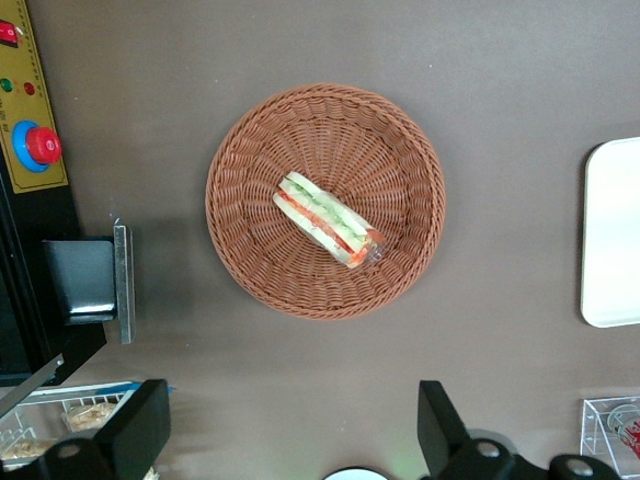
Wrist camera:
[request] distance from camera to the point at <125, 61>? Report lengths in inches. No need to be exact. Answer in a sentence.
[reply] The picture puts the point at <125, 61> at a depth of 21 inches.
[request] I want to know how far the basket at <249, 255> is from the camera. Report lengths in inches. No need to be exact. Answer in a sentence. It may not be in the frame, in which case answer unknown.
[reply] The distance from the camera to the basket at <249, 255> is 22 inches.
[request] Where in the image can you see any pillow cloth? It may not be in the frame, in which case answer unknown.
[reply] unknown
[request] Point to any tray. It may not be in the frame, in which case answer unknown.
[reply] <632, 229>
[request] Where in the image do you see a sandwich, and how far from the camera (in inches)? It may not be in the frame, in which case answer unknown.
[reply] <329, 218>, 19 inches
